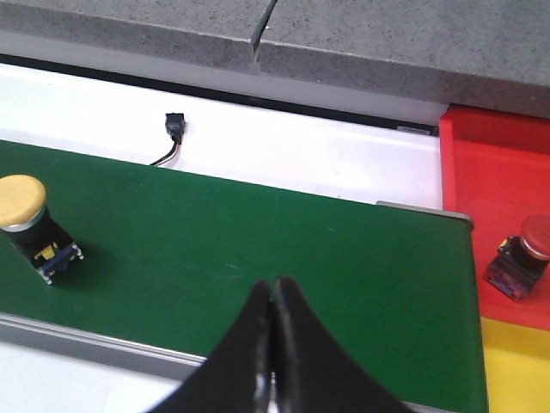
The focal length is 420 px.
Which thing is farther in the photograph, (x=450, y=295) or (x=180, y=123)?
(x=180, y=123)

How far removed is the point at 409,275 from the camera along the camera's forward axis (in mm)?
312

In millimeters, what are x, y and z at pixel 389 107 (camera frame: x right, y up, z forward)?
(136, 104, 493)

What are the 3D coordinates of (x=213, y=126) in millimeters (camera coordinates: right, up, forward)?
(-70, 83, 504)

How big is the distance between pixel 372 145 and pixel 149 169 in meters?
0.26

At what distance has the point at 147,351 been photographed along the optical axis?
11.05 inches

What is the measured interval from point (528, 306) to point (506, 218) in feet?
0.31

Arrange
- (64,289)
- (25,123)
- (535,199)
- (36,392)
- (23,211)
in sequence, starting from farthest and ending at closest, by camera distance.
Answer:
(25,123) → (535,199) → (36,392) → (64,289) → (23,211)

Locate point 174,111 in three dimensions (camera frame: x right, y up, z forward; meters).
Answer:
(-0.121, 0.104, 0.520)

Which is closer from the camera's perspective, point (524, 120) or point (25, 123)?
point (524, 120)

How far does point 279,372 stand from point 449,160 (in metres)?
0.39

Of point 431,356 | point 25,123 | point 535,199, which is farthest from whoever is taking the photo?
point 25,123

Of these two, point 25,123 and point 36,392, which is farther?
point 25,123

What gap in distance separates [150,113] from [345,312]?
35.0cm

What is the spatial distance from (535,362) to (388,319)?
147 millimetres

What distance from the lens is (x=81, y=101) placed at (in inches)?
20.82

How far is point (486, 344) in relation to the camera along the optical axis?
34.6 cm

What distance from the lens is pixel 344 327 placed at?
28.8cm

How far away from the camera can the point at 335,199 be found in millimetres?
353

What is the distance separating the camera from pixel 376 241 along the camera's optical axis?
0.33 meters

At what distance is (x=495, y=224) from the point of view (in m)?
0.42

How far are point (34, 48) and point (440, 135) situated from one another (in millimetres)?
511

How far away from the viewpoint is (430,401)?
260mm
